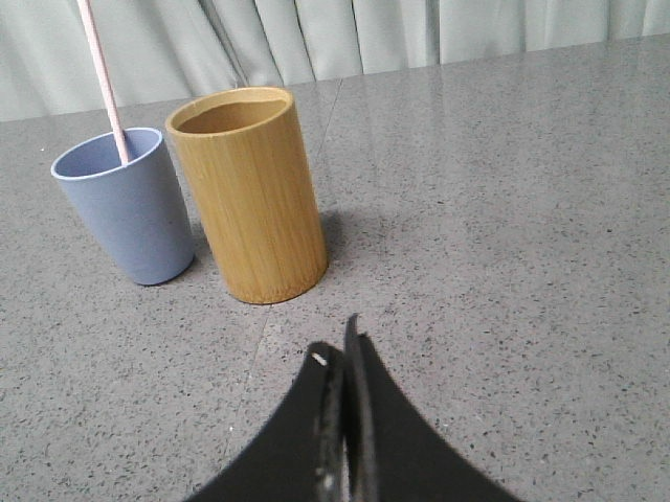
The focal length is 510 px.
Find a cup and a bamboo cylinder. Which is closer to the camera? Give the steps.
Cup: at (129, 204), depth ≈ 35.3 cm
Bamboo cylinder: at (238, 138), depth ≈ 29.6 cm
Comparison: 29.6 < 35.3
Answer: bamboo cylinder
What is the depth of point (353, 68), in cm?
74.3
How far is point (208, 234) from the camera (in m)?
0.35
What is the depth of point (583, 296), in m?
0.32
